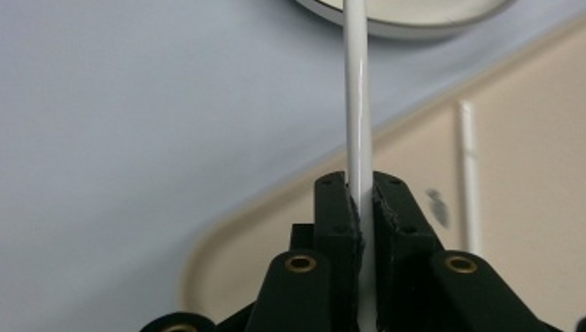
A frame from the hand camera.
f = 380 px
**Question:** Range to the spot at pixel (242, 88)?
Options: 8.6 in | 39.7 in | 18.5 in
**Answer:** 8.6 in

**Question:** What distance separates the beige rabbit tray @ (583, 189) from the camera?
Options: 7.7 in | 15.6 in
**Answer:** 7.7 in

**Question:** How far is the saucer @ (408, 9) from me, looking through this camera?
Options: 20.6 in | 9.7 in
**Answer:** 9.7 in

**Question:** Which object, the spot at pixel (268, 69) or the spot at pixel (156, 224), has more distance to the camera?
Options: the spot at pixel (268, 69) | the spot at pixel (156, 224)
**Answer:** the spot at pixel (268, 69)

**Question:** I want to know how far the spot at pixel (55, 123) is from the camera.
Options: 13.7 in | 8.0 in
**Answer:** 8.0 in

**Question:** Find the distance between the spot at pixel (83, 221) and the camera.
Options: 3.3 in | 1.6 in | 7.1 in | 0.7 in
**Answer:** 7.1 in

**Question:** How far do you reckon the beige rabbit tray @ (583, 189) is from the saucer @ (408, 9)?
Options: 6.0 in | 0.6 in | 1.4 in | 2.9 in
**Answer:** 6.0 in

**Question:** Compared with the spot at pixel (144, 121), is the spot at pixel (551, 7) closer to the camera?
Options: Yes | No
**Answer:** No

